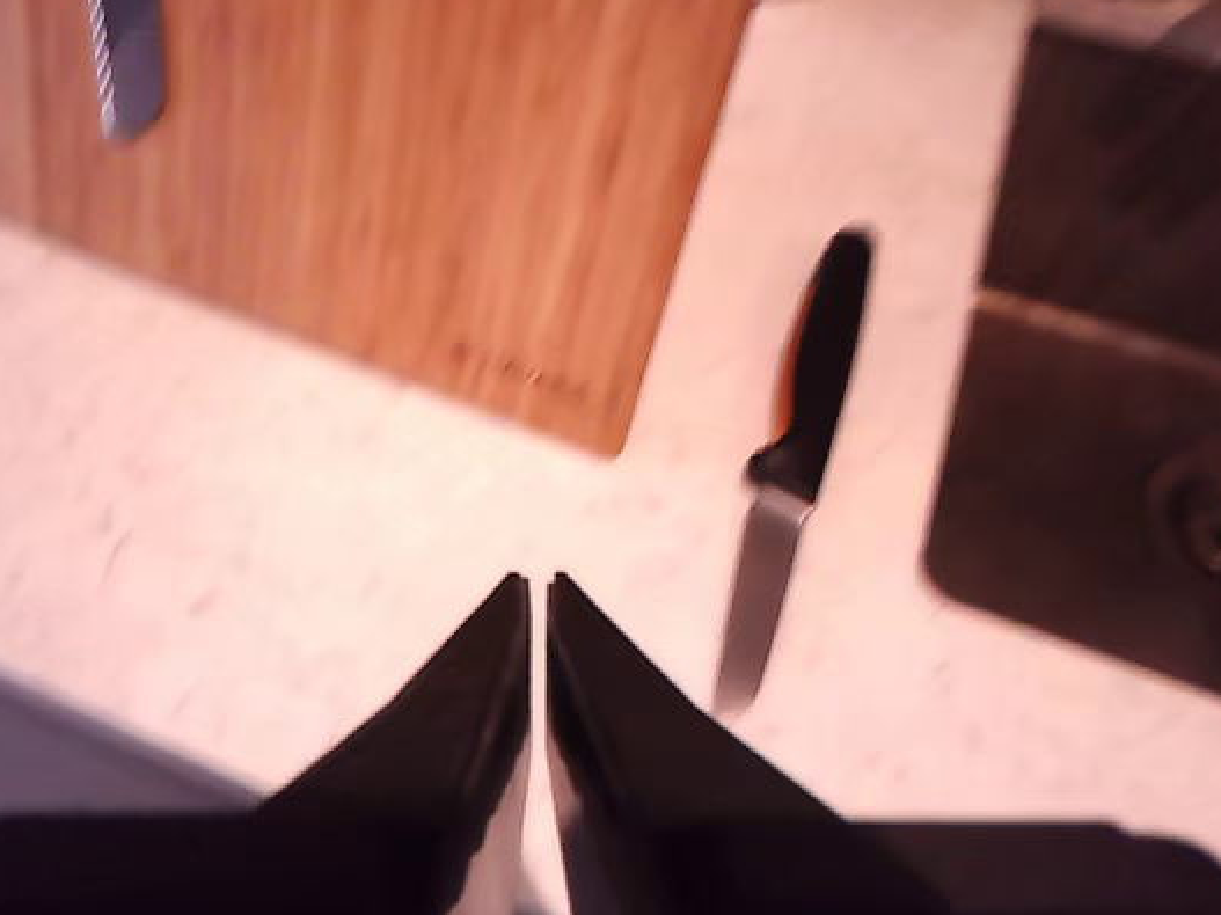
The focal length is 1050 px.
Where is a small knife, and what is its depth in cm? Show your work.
Position in the image: (788, 496)
Opposite edges: (748, 461), (822, 483)
Apparent size = √((822 - 748)² + (483 - 461)²) = 77 px
Physical size ≈ 2.4 cm
Depth = focal length · physical size / apparent size = 1050 · 2.4 / 77 = 32.7 cm
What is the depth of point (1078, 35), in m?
0.581
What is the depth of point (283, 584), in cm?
32.3
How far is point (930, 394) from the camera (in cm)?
38.0
